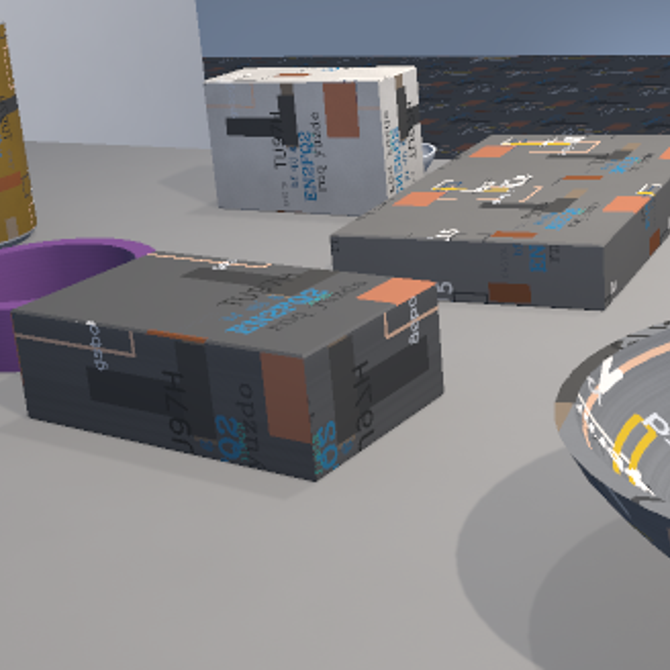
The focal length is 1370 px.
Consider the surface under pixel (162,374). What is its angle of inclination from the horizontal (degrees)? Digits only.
90

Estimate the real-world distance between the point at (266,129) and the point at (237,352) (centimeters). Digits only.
30.5

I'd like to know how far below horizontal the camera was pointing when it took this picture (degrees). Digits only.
19

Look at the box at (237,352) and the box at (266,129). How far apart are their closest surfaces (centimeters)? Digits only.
18.3

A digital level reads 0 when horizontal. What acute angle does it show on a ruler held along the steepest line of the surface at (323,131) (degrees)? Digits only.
90

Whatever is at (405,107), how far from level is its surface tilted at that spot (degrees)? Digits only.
90

